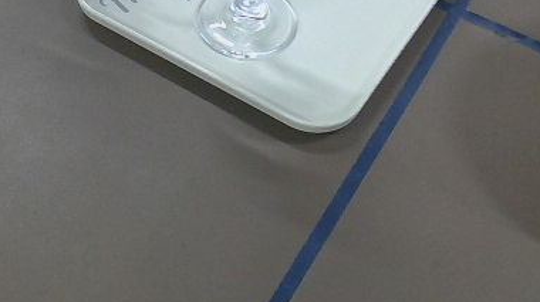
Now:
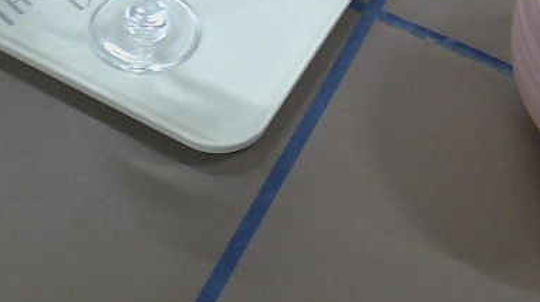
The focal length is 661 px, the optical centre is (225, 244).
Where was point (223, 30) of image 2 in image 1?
[318, 23]
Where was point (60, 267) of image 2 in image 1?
[171, 227]
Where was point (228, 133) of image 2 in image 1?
[323, 116]
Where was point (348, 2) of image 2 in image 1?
[435, 1]
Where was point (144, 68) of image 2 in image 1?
[245, 55]
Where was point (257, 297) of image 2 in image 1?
[349, 262]
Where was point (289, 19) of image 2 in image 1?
[379, 14]
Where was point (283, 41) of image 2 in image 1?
[374, 35]
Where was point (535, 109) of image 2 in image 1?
out of view
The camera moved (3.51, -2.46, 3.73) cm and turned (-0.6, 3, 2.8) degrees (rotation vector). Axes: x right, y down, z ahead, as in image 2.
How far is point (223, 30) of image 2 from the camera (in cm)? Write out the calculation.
In image 1: (318, 23)
Lens distortion: small
Without the rotation = (318, 23) rotated by (0.6, -3, -2.8) degrees = (272, 13)
Parallax in x = 272 - 223 = 49 px
Pixels from centre = 272 - 225 = 47 px
Depth = (focal length · move right - pixels from centre · move ahead) / parallax = (661 · 3.51 - 47 · 3.73) / 49 = (2320.11 - 175.31) / 49 = 2144.8 / 49 = 43.8 cm
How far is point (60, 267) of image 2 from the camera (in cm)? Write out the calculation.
In image 1: (171, 227)
Lens distortion: small
Without the rotation = (171, 227) rotated by (0.6, -3, -2.8) degrees = (135, 223)
Parallax in x = 135 - 60 = 75 px
Pixels from centre = 135 - 225 = -90 px
Depth = (focal length · move right - pixels from centre · move ahead) / parallax = (661 · 3.51 - (-90) · 3.73) / 75 = (2320.11 - (-335.7)) / 75 = 2655.81 / 75 = 35.4 cm
